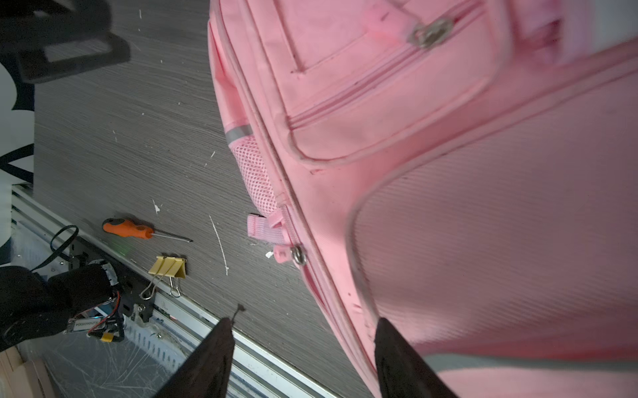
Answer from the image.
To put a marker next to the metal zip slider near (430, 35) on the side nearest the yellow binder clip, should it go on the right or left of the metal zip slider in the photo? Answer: Left.
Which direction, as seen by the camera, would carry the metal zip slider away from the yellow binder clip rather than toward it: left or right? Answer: Right.
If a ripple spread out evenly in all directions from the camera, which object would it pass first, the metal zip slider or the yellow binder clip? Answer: The metal zip slider.
